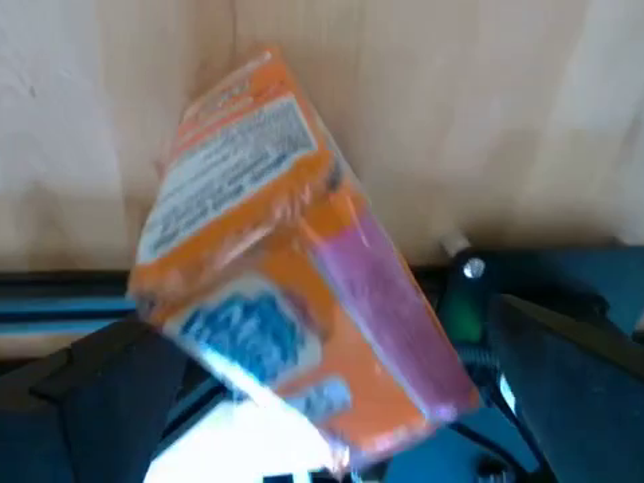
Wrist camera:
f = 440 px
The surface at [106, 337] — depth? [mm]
about 77 millimeters
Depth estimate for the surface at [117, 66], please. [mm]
about 156 millimeters
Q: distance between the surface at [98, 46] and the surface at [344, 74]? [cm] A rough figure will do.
about 9 centimeters
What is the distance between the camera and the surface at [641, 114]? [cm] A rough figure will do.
about 21 centimeters
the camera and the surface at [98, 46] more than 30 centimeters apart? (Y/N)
N
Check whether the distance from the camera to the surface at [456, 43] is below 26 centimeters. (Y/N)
Y
